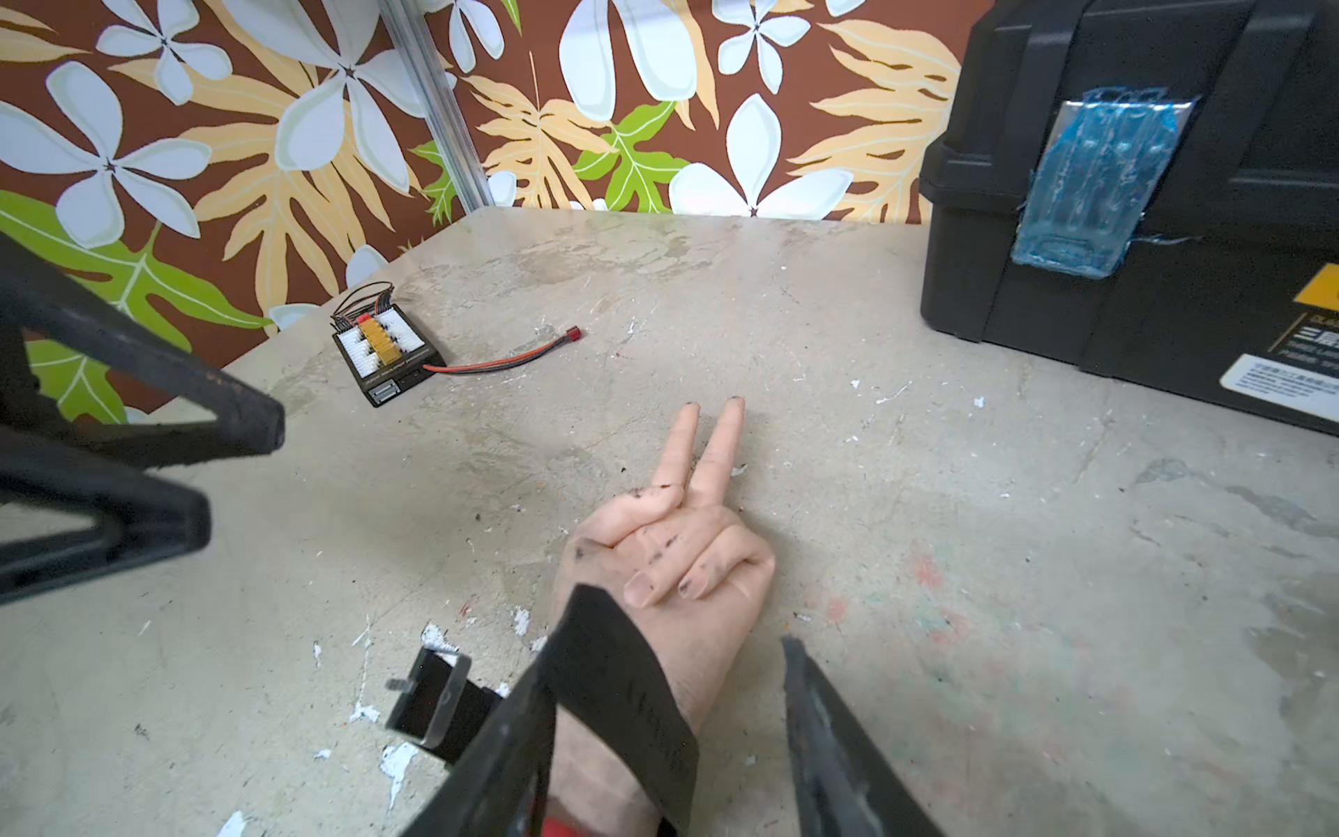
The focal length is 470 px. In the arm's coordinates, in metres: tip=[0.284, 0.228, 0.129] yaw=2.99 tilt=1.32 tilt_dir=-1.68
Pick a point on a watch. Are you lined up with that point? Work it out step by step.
Watch: pixel (624, 681)
Spot straight below the gripper: (727, 826)
Offset right in the picture ≈ -0.012 m
Offset up in the picture ≈ 0.004 m
Picture right, in the arm's axes = (cos(yaw), sin(yaw)) = (cos(2.99), sin(2.99)) = (-0.989, 0.151)
Picture up, in the arm's axes = (-sin(yaw), cos(yaw)) = (-0.151, -0.989)
Move = offset right × picture right + offset up × picture up = -0.012 × (-0.989, 0.151) + 0.004 × (-0.151, -0.989) = (0.011, -0.006) m
Target = tip + move = (0.284, 0.228) + (0.011, -0.006) = (0.295, 0.222) m
Length of the move = √(0.011² + (-0.006)²) = 0.013 m
Lined up (within 0.02 m)? 0.013 < 0.02, so yes
